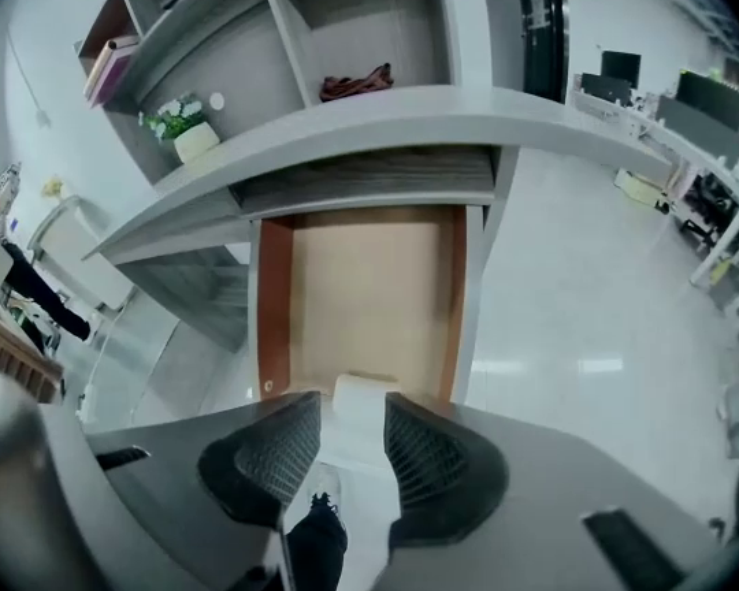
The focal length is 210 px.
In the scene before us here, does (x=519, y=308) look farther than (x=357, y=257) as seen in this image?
Yes

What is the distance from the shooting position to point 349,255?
0.684ft

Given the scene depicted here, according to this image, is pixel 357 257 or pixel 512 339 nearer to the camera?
pixel 357 257

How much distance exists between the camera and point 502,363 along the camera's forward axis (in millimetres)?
626

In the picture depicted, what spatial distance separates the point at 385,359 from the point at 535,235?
2.644 ft

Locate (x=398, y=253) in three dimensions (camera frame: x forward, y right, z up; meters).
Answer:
(0.194, 0.028, 0.040)

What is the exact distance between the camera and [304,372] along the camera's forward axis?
0.23 meters

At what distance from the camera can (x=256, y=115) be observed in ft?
1.16

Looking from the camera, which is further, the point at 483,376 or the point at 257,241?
the point at 483,376

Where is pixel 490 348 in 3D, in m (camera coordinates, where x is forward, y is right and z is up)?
(0.653, 0.419, -0.184)

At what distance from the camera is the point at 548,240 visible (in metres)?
0.63

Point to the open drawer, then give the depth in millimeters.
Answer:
(275,294), 206 millimeters

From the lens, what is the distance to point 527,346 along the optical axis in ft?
1.99

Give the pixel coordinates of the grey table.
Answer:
(374, 122)

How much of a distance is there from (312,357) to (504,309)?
68.6cm

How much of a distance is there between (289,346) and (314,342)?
3.3 centimetres

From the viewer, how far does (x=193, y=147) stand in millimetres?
345

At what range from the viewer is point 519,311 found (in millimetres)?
635

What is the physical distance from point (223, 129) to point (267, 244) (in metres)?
0.51
